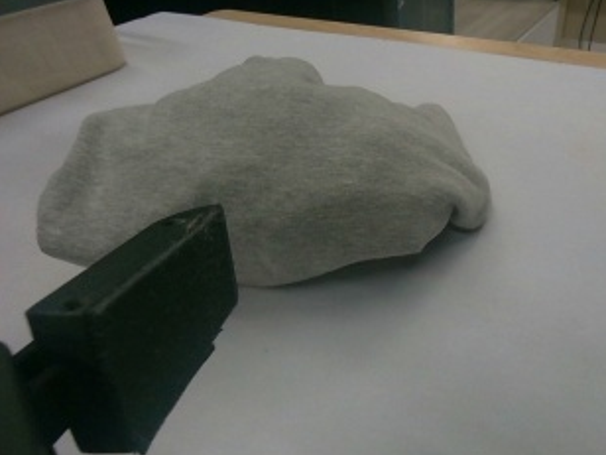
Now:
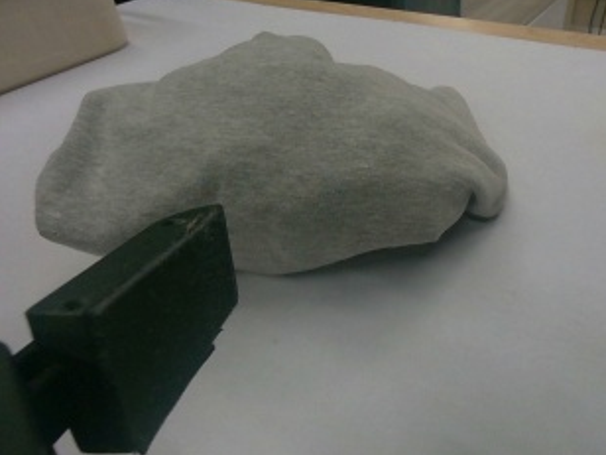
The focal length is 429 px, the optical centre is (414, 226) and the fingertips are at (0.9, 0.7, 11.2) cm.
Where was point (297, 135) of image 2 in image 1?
[284, 154]
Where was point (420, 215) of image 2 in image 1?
[402, 228]
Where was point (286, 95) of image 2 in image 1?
[275, 116]
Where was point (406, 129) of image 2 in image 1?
[389, 146]
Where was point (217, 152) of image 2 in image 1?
[209, 171]
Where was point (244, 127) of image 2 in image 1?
[235, 147]
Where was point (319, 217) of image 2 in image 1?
[306, 231]
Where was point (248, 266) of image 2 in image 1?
[240, 279]
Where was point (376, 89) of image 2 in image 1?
[361, 109]
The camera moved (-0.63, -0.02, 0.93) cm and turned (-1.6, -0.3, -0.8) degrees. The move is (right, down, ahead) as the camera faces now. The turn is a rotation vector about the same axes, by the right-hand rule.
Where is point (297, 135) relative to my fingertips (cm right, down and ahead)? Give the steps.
Match in image 1: (284, 154)
Lens distortion: small
Without the rotation = (284, 154) rotated by (1.6, 0.3, 0.8) degrees = (287, 140)
Parallax in x = 287 − 297 = -10 px
Pixels from centre = 287 − 414 = -127 px
Depth = (focal length × move right − pixels from centre × move ahead) ÷ parallax = (429 × (-0.63) − (-127) × 0.93) ÷ (-10) = (-270.27 − (-118.11)) ÷ (-10) = -152.16 ÷ (-10) = 15.2 cm
Right of the camera = (x − centre x) × depth ÷ focal length = (297 − 414) × 15.2 ÷ 429 = -4.1 cm
Down from the camera = (y − centre y) × depth ÷ focal length = (135 − 226) × 15.2 ÷ 429 = -3.2 cm
Offset = (right, down, depth) − fingertips = (-4.1, -3.2, 15.2) − (0.9, 0.7, 11.2) = (-5.0, -3.9, 4.0) cm
Would the fingertips close on that exact spot? no
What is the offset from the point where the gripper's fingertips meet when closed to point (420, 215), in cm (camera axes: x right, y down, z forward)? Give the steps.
Match in image 1: (402, 228)
Lens distortion: small
Without the rotation = (402, 228) rotated by (1.6, 0.3, 0.8) degrees = (404, 216)
Parallax in x = 404 − 420 = -16 px
Pixels from centre = 404 − 414 = -10 px
Depth = (focal length × move right − pixels from centre × move ahead) ÷ parallax = (429 × (-0.63) − (-10) × 0.93) ÷ (-16) = (-270.27 − (-9.3)) ÷ (-16) = -260.97 ÷ (-16) = 16.3 cm
Right of the camera = (x − centre x) × depth ÷ focal length = (420 − 414) × 16.3 ÷ 429 = 0.2 cm
Down from the camera = (y − centre y) × depth ÷ focal length = (215 − 226) × 16.3 ÷ 429 = -0.4 cm
Offset = (right, down, depth) − fingertips = (0.2, -0.4, 16.3) − (0.9, 0.7, 11.2) = (-0.7, -1.1, 5.1) cm
Would the fingertips close on that exact spot? no
